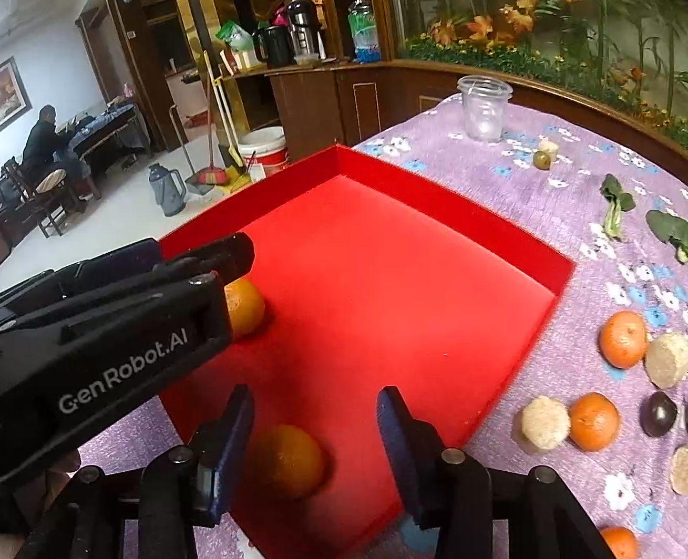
From the viewpoint of this photo, pixel (269, 240) is 25.0 cm away.
In terms of distance to the camera, between pixel (75, 235) and pixel (146, 406) the larger belongs to pixel (75, 235).
Given pixel (177, 408) and pixel (233, 169), the farther one from the lens is pixel (233, 169).
The z-distance from the camera to pixel (219, 413) is 15.5 cm.
Along the camera's viewing axis, pixel (441, 94) is 114.9 cm out.
